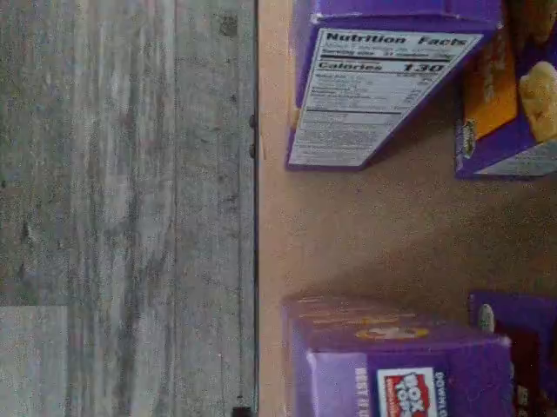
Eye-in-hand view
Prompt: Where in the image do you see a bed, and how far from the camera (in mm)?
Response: no bed in view

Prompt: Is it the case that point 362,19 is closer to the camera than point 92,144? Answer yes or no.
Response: yes

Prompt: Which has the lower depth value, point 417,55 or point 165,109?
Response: point 417,55

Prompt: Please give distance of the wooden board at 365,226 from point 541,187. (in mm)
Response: 113

